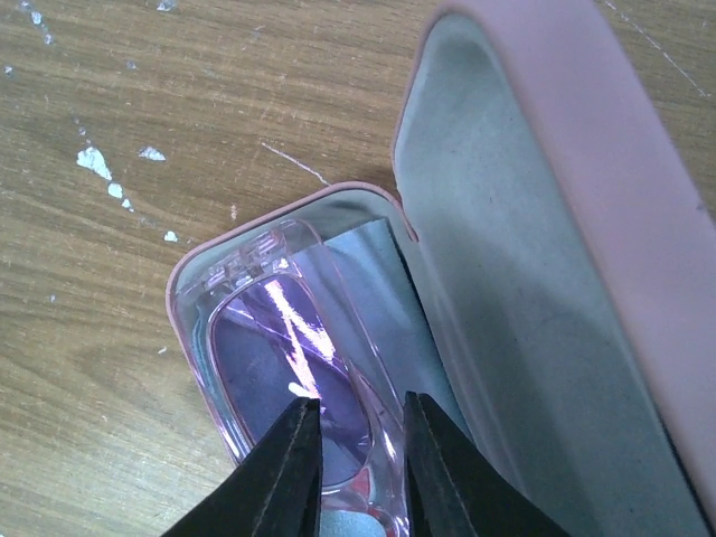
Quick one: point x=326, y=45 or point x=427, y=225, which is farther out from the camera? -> point x=326, y=45
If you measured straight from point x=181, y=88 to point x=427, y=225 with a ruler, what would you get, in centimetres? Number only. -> 9.1
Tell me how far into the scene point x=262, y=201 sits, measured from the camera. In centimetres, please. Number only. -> 13.2
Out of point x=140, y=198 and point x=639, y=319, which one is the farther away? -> point x=140, y=198
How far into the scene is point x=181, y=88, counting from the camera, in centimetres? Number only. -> 13.6
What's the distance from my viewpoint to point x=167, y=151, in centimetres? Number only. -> 13.5
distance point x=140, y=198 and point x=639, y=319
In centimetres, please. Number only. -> 13.5
